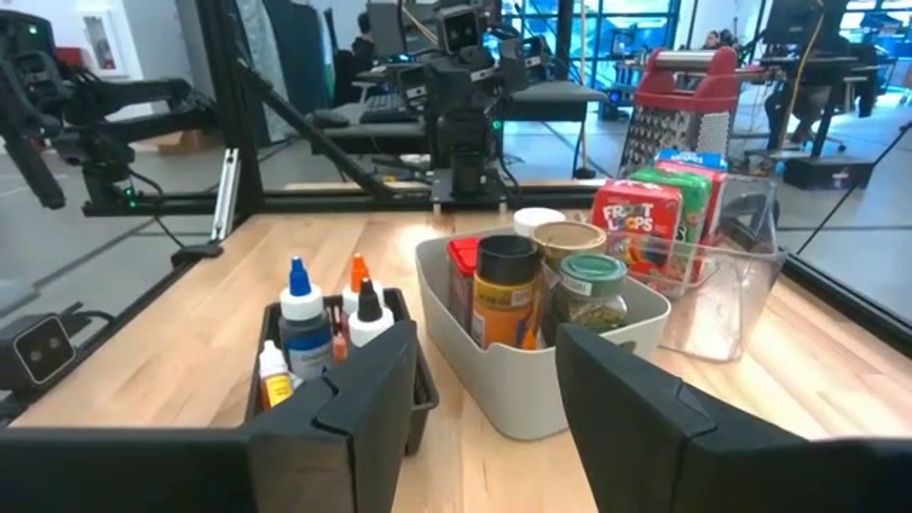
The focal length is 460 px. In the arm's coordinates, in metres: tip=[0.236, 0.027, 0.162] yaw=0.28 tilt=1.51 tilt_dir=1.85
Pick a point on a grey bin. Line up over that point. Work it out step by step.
Grey bin: at (492, 392)
Spot straight below the gripper: below the image
Error right in the image ≈ 0.015 m
Error up in the image ≈ 0.159 m
Image right, in the arm's axes = (cos(yaw), sin(yaw)) = (cos(0.28), sin(0.28)) = (0.961, 0.276)
Image up, in the arm's axes = (-sin(yaw), cos(yaw)) = (-0.276, 0.961)
Move = error right * image right + error up * image up = 0.015 * (0.961, 0.276) + 0.159 * (-0.276, 0.961) = (-0.029, 0.157) m
Target = tip + move = (0.236, 0.027) + (-0.029, 0.157) = (0.207, 0.184) m
Distance to move = sqrt((-0.029)^2 + 0.157^2) = 0.160 m
Already lined up (within 0.02 m)? 0.160 >= 0.02, so no
